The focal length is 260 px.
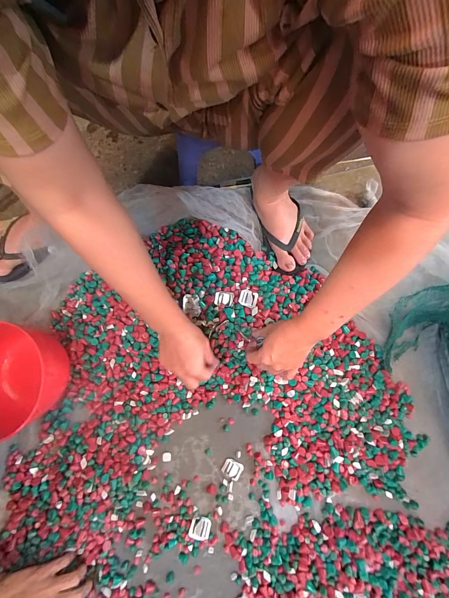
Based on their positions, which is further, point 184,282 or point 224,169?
point 224,169

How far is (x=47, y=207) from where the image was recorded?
26.7 centimetres

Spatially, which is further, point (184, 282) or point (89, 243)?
point (184, 282)

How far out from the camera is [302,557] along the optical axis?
43.2 centimetres

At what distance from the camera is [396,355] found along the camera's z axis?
1.608 ft

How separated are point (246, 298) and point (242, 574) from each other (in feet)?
1.54

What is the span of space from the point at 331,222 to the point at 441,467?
50.2 cm

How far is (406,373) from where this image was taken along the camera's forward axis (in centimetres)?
49.9

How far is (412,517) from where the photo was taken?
1.496ft

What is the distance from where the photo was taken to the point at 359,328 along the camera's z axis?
502 millimetres

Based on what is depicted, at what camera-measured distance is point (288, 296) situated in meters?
0.49

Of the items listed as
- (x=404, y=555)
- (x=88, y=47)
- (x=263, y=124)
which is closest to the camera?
(x=88, y=47)

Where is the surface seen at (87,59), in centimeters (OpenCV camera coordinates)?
(-11.2, -19.6, 21.0)

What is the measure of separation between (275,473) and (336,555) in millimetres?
153

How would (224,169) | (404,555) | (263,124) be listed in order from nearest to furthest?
(263,124) < (404,555) < (224,169)

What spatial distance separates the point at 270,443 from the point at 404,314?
1.132 feet

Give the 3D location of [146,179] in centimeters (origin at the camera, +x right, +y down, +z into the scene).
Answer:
(-22.3, -33.9, 72.7)

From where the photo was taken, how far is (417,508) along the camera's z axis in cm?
46.1

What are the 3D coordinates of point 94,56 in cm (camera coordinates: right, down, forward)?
(-10.4, -19.5, 20.6)

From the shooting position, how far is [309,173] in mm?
348

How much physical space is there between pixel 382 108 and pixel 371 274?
16.6cm

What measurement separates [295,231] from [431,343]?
0.35 metres
